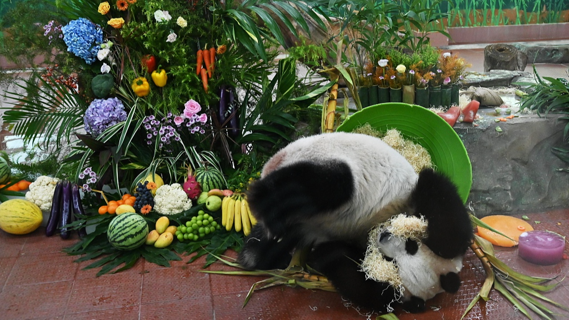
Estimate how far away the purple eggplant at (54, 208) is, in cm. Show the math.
Endpoints: (62, 181), (49, 236)
Real span ~ 36.2 cm
Span in pixels = sqrt((62 - 49)**2 + (236 - 181)**2) = 57 px
Focal length ~ 430 px
Distance from the camera = focal length * real span / span in pixels = 430 * 36.2 / 57 = 273.1 cm
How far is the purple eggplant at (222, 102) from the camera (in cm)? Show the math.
Endpoints: (224, 85), (221, 124)
Real span ~ 28.5 cm
Span in pixels = sqrt((224 - 221)**2 + (124 - 85)**2) = 39 px
Distance from the camera = focal length * real span / span in pixels = 430 * 28.5 / 39 = 314.2 cm
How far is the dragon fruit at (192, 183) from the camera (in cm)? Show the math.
Endpoints: (189, 166), (192, 200)
Real span ~ 22.4 cm
Span in pixels = sqrt((192 - 189)**2 + (200 - 166)**2) = 34 px
Distance from the camera = focal length * real span / span in pixels = 430 * 22.4 / 34 = 283.3 cm
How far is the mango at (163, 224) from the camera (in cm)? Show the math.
Endpoints: (162, 216), (162, 233)
Real span ~ 10.2 cm
Span in pixels = 233 - 216 = 17 px
Distance from the camera = focal length * real span / span in pixels = 430 * 10.2 / 17 = 258.0 cm
